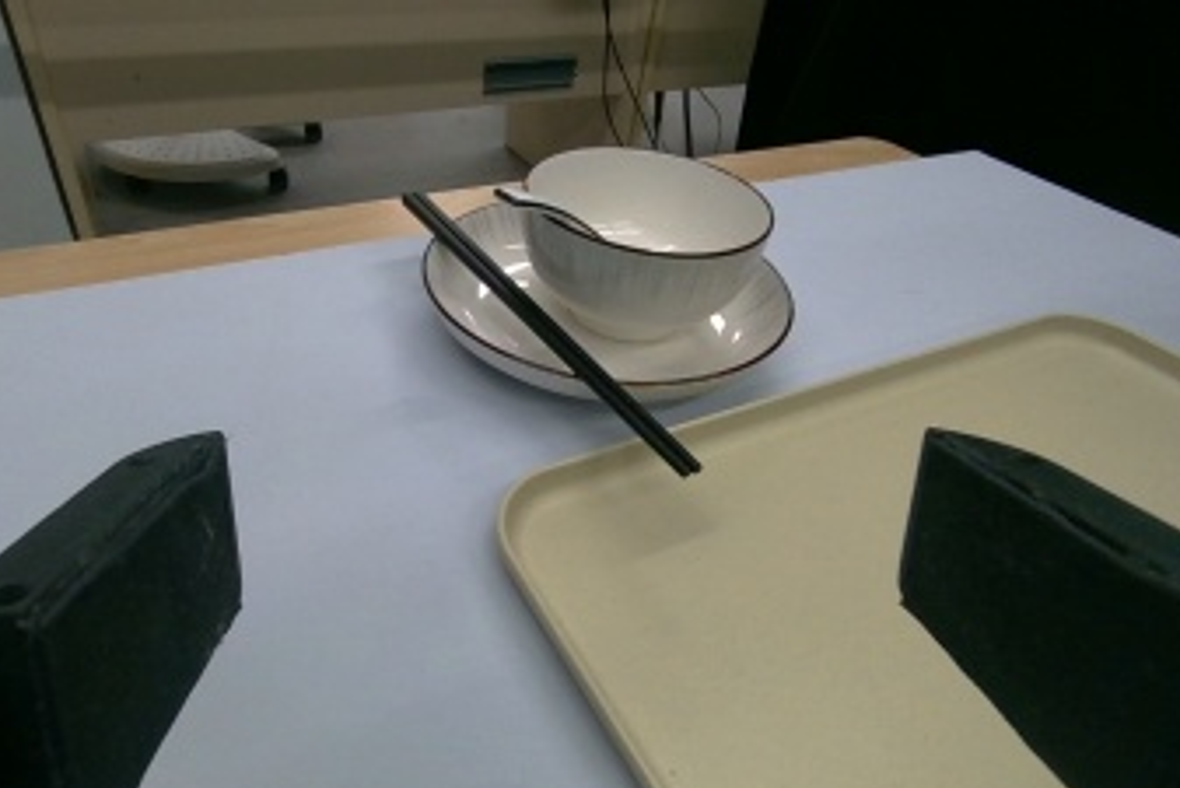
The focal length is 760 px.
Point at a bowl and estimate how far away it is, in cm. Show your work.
Location: (642, 278)
Opposite edges: (526, 243), (765, 243)
Size in the image = 765 - 526 = 239 px
Real size ≈ 10.2 cm
Depth = focal length × real size / size in the image = 760 × 10.2 / 239 = 32.4 cm
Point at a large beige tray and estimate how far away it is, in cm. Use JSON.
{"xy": [803, 726], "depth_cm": 22.9}
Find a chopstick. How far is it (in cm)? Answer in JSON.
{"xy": [653, 429], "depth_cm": 27.7}
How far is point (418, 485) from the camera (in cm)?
30.0
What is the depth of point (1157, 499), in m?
0.320
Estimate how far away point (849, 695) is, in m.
0.238
